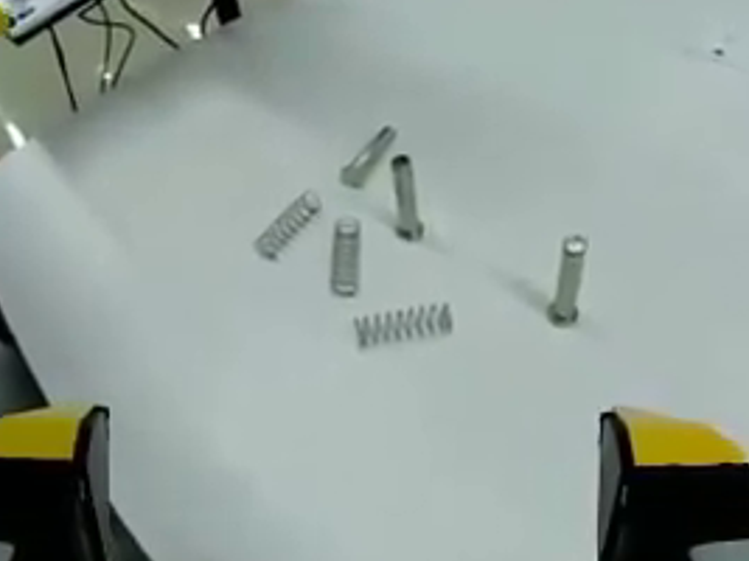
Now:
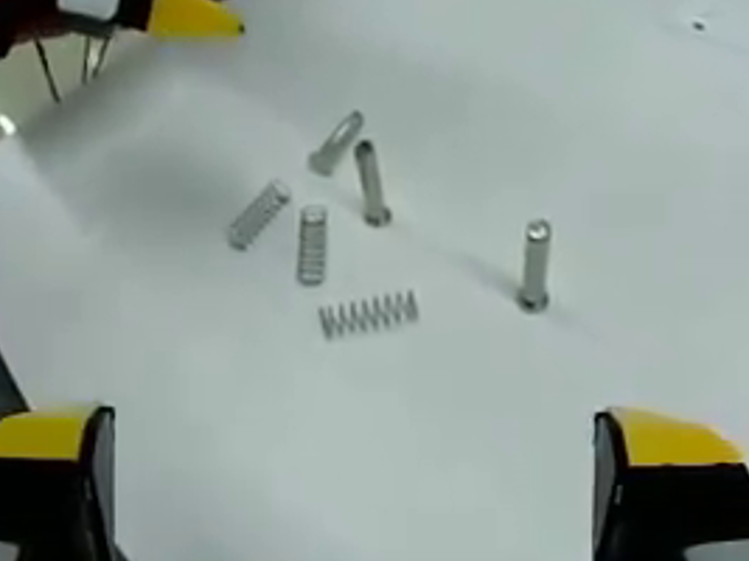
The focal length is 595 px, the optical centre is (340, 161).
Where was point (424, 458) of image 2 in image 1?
[457, 466]
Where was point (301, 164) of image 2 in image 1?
[333, 177]
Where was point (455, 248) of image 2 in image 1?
[485, 262]
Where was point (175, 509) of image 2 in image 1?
[204, 514]
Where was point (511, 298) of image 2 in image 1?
[543, 312]
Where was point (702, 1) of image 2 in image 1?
[722, 27]
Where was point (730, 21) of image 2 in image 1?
[748, 46]
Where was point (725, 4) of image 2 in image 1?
[743, 30]
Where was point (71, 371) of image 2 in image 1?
[94, 374]
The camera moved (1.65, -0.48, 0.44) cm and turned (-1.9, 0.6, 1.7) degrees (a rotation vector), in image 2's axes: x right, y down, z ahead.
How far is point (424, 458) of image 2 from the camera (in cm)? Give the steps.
In image 1: (457, 466)
Lens distortion: too large to triangulate
Depth: about 24.3 cm
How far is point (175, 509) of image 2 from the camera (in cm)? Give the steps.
In image 1: (204, 514)
Lens distortion: too large to triangulate
Depth: about 24.1 cm
